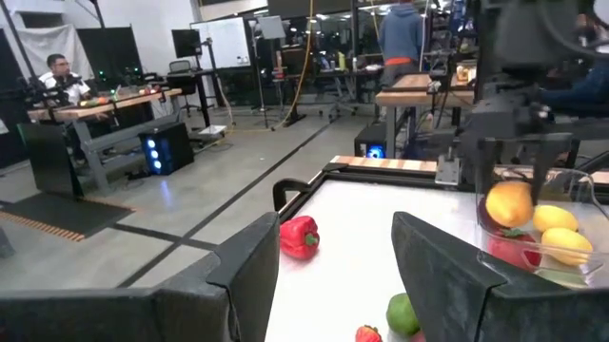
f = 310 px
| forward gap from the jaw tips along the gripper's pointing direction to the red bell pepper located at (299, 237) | 361 mm |
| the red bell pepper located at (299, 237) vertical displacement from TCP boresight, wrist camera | down 225 mm |
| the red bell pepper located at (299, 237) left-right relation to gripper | left |
